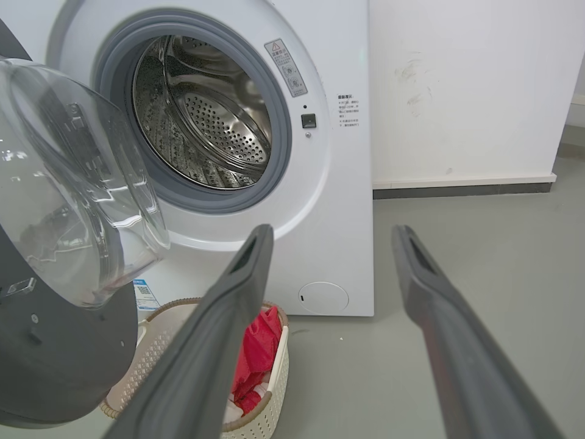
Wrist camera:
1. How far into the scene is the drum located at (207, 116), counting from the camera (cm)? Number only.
88.8
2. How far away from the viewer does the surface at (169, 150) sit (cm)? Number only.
71.4
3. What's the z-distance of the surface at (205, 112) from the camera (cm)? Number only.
88.3
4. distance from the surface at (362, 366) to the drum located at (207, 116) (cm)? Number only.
77.1
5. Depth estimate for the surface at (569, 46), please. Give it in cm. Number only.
77.6
